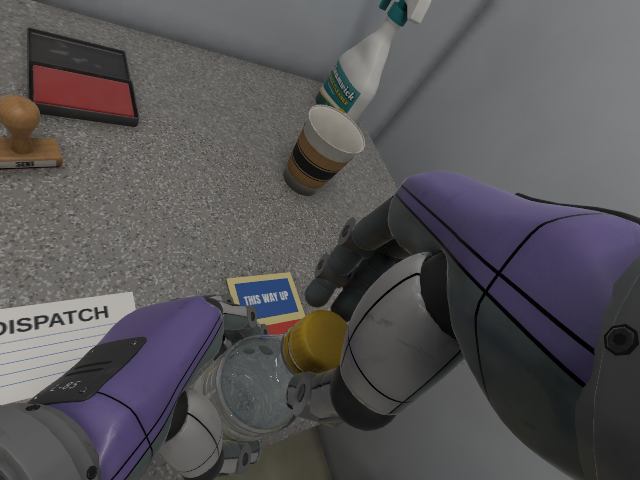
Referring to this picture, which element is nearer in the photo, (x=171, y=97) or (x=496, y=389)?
(x=496, y=389)

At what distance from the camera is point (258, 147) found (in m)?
0.57

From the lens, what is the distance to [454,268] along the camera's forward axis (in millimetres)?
79

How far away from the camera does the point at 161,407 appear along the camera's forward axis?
149 millimetres

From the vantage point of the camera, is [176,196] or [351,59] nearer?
[176,196]

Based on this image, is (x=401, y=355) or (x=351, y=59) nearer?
(x=401, y=355)

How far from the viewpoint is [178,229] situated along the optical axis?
0.42 m

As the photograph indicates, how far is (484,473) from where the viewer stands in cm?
80.1

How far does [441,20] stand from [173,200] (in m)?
0.68

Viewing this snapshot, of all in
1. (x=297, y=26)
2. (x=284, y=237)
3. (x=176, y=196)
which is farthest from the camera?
(x=297, y=26)

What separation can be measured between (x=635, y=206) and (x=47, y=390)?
2.493 ft

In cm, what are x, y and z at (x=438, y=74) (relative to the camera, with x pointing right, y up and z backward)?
(28.0, 39.1, -86.2)

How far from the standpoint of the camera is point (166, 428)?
15.0 cm

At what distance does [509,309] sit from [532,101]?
2.587ft

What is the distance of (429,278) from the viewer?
0.09m

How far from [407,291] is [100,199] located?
1.314ft

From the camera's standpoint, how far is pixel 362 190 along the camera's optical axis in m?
0.65

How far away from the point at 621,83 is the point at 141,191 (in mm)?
742

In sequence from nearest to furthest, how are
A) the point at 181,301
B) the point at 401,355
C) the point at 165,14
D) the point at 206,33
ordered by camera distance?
1. the point at 401,355
2. the point at 181,301
3. the point at 165,14
4. the point at 206,33

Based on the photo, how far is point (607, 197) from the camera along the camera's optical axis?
24.01 inches

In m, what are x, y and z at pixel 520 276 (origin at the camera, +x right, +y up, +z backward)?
(0.035, -0.006, -0.064)

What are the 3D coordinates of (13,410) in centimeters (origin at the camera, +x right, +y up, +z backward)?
(-9.8, -5.4, -11.6)

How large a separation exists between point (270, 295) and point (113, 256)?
0.553 ft
